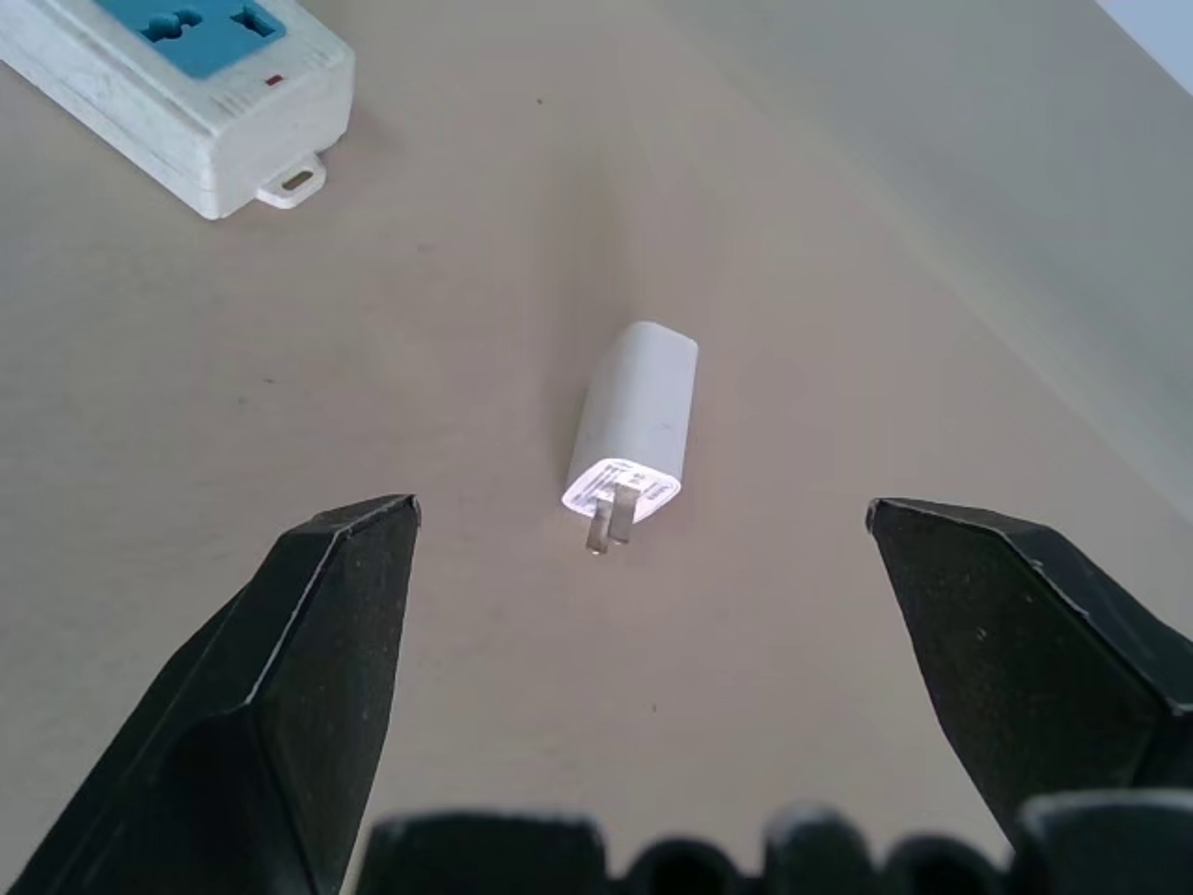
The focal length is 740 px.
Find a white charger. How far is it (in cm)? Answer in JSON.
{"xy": [630, 442], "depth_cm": 19.1}
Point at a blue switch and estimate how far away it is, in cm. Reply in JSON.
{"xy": [205, 36], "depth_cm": 18.5}
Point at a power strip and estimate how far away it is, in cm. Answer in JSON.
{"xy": [220, 94], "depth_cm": 18.2}
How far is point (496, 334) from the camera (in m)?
0.231
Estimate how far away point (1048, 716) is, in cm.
6.7
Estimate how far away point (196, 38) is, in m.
0.184
